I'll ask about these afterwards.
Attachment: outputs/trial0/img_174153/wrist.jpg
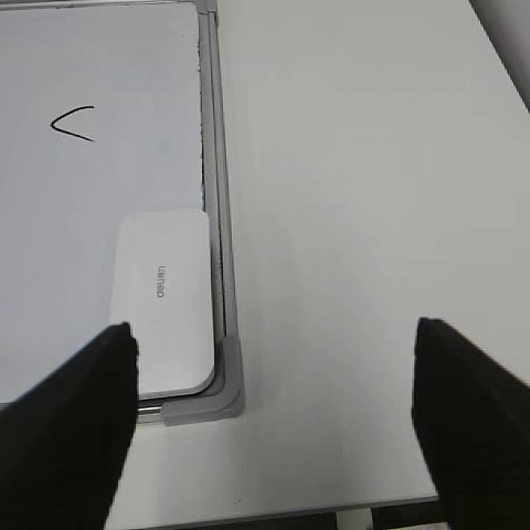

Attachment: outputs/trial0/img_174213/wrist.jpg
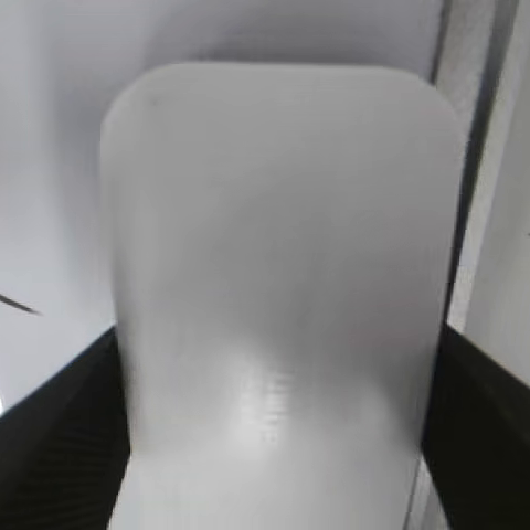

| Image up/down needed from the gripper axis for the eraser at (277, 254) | up |
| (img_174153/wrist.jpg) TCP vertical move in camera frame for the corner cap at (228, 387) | down |
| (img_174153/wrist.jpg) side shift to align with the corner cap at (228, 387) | left 25 mm |
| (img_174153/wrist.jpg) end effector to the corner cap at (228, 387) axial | 153 mm |
